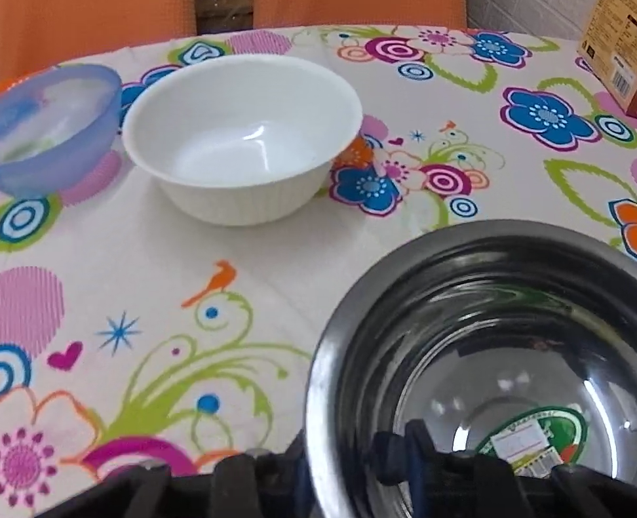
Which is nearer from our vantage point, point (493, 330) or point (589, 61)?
point (493, 330)

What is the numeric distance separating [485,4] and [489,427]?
3.413 ft

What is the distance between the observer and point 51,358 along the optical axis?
0.628 feet

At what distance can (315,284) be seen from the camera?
0.221 meters

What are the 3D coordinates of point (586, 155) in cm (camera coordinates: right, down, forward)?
(18.6, -7.8, 30.5)

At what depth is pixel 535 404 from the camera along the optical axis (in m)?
0.155

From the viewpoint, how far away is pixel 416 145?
29.2 cm

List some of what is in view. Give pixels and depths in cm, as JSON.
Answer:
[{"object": "floral tablecloth", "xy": [107, 337], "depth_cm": 20.0}, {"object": "stainless steel bowl", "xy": [527, 395], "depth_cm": 15.6}, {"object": "white bowl", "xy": [242, 138], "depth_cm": 28.3}, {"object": "green oval label", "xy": [534, 441], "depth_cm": 14.6}, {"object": "translucent blue bowl", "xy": [44, 124], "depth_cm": 28.2}]

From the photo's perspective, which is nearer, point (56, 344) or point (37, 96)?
point (56, 344)

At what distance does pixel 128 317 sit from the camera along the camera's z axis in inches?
8.13

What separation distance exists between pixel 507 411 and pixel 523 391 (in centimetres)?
1.0

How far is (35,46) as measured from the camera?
662mm

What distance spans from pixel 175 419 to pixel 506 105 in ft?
1.009

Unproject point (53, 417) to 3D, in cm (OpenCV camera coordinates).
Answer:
(-11.3, 6.1, 17.4)

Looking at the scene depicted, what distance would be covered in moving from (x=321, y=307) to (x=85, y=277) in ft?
0.383

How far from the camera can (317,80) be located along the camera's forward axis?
25.4 centimetres

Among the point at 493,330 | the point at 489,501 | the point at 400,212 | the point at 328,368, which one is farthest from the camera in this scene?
the point at 400,212

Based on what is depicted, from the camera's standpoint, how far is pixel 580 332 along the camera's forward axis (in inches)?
6.21
